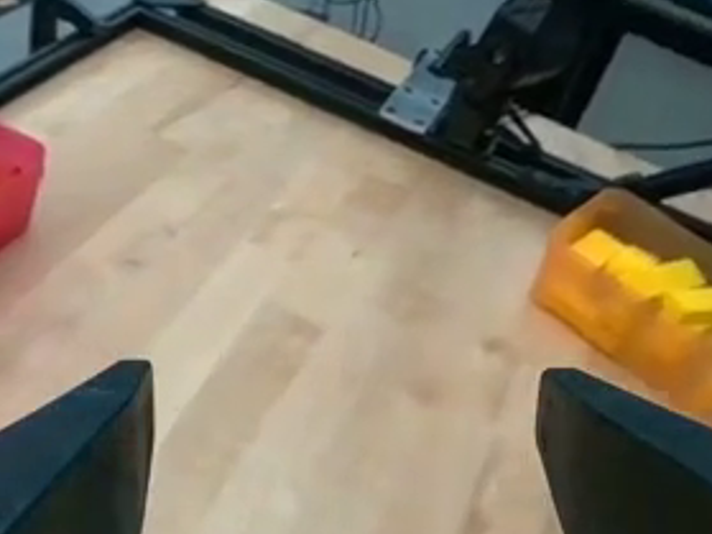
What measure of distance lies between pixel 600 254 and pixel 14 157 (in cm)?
46.5

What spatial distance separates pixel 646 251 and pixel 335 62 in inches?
14.89

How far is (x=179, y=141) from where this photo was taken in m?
0.742

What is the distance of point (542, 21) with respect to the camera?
73.0 centimetres

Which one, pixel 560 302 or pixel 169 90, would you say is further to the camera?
pixel 169 90

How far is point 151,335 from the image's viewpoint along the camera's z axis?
560 millimetres

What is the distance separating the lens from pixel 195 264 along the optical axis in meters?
0.626

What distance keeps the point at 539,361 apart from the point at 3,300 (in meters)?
0.402

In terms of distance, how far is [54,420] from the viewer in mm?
85

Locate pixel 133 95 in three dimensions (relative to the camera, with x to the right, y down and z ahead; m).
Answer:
(-0.214, -0.164, 0.775)

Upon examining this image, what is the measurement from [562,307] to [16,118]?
49.3 cm

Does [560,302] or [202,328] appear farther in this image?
[560,302]

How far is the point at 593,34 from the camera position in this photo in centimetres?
135.6

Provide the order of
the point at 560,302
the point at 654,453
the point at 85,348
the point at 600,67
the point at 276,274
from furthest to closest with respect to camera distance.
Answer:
the point at 600,67
the point at 560,302
the point at 276,274
the point at 85,348
the point at 654,453

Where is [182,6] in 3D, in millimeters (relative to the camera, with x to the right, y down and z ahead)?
(-195, -290, 905)

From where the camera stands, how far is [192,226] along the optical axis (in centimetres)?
65.8

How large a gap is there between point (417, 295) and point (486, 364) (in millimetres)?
80

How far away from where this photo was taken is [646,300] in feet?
2.163

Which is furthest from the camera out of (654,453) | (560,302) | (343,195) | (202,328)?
(343,195)

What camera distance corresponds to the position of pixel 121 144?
0.713 meters

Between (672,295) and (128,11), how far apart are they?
602 millimetres

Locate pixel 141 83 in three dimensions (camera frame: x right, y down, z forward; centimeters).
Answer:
(-21.1, -18.0, 79.3)

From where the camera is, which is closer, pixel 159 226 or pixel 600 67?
pixel 159 226
